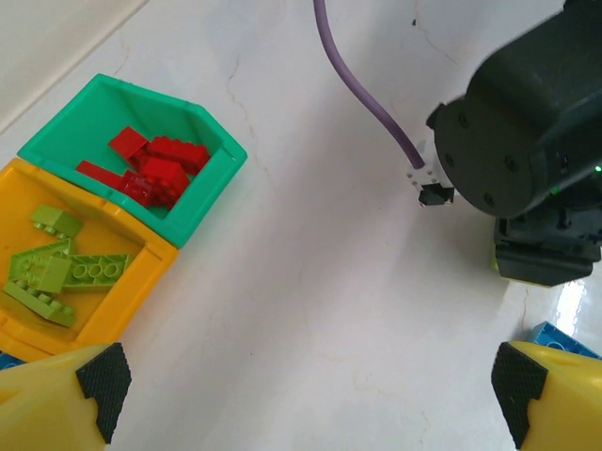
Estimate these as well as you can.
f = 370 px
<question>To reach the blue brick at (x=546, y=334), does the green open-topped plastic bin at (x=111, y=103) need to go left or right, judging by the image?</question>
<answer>right</answer>
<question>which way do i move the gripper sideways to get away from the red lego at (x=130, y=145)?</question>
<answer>right</answer>
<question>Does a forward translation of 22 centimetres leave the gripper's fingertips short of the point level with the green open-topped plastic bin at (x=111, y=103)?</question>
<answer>yes</answer>
